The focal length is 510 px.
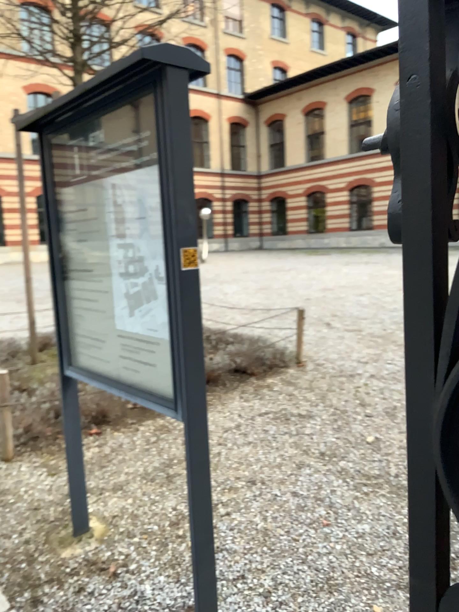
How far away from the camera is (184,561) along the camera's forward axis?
89.4 inches

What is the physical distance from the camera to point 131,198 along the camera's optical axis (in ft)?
6.03

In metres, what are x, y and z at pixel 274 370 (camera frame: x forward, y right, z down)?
(4.97, 0.45, 0.69)

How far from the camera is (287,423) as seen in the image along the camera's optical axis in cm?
375

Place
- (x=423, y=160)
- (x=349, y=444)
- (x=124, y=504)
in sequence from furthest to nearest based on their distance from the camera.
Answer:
(x=349, y=444), (x=124, y=504), (x=423, y=160)

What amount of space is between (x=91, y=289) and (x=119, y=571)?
1239 mm

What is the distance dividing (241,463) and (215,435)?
52 centimetres

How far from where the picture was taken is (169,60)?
1.53 metres

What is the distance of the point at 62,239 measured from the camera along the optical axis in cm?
235

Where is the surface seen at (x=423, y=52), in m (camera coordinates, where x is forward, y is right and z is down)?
(0.37, 0.14, -0.18)

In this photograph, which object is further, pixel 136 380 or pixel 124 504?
pixel 124 504

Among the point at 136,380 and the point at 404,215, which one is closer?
the point at 404,215

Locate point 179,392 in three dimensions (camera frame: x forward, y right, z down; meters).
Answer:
(1.70, -0.16, 0.31)

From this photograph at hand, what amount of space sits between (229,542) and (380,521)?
749 millimetres

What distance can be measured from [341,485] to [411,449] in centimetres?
262

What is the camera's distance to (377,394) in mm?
4230

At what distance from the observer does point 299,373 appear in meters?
4.91

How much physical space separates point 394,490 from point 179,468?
1.24m

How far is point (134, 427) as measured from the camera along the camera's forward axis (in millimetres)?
3756

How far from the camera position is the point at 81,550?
2406mm

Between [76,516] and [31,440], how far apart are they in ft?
4.01

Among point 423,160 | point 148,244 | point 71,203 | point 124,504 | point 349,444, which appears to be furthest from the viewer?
point 349,444

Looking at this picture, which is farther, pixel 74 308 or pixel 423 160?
pixel 74 308
